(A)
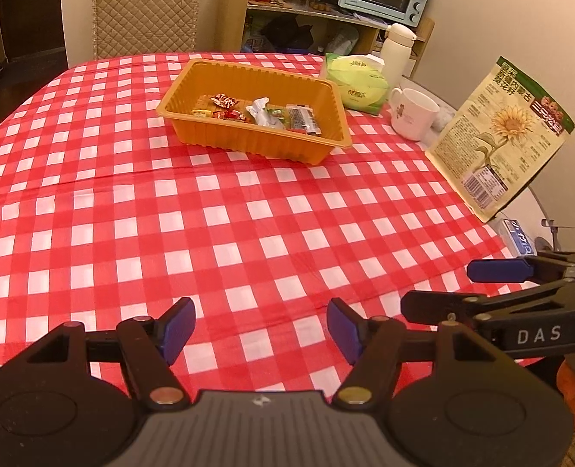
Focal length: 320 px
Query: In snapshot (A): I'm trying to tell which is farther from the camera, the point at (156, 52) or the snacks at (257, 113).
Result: The point at (156, 52).
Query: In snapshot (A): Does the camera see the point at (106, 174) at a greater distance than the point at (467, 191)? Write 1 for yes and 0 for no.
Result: 0
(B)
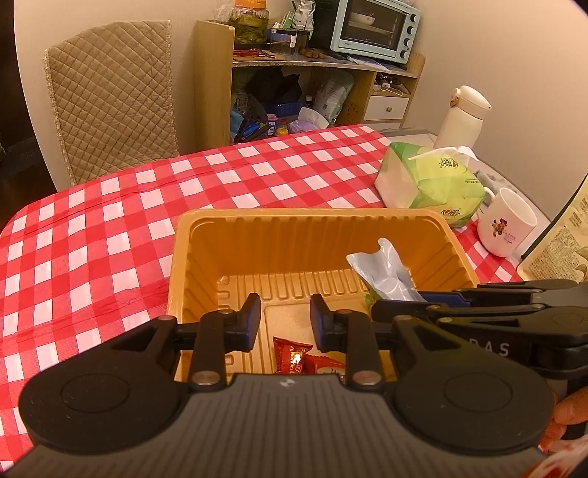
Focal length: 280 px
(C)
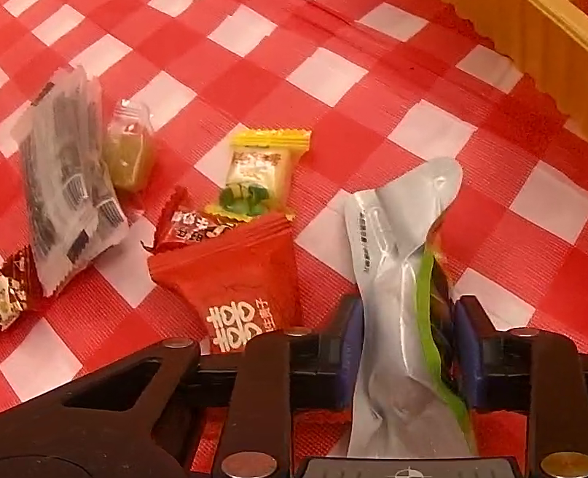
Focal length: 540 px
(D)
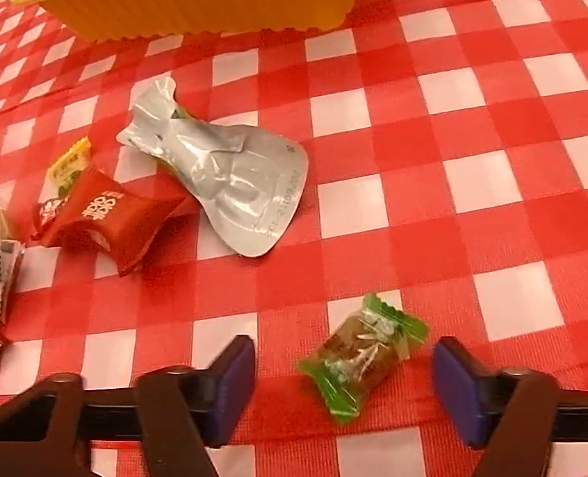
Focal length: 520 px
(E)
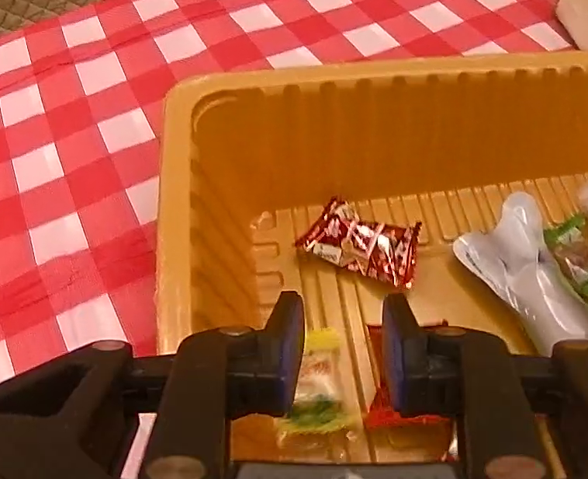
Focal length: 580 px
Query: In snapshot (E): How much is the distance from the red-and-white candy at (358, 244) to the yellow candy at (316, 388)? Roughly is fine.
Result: ~7 cm.
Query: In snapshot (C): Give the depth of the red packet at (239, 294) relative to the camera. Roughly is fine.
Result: ~16 cm.
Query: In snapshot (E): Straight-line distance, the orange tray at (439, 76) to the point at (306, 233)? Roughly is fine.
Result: ~9 cm.
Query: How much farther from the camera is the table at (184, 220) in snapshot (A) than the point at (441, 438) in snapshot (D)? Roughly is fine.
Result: 21 cm.
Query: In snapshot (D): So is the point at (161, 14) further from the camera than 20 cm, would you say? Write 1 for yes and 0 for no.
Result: 1
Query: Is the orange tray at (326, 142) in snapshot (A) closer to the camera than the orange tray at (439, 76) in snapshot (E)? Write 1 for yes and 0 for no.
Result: 0
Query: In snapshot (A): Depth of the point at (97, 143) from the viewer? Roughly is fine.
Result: ~41 cm.
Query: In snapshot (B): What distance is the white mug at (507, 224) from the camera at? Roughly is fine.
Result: ~30 cm.
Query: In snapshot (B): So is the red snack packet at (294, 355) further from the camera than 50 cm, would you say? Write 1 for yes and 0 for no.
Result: 0
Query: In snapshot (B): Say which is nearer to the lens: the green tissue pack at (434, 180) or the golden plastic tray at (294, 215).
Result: The golden plastic tray.
